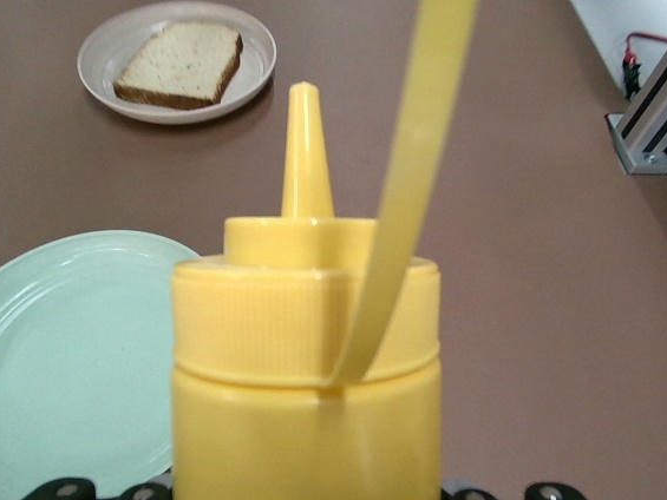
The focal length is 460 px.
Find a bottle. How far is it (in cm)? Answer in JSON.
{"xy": [299, 472], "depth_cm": 8.2}
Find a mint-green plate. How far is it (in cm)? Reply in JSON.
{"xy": [71, 321], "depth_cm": 32.6}
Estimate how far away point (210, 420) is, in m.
0.085
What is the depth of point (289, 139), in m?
0.102
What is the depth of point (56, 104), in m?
0.456
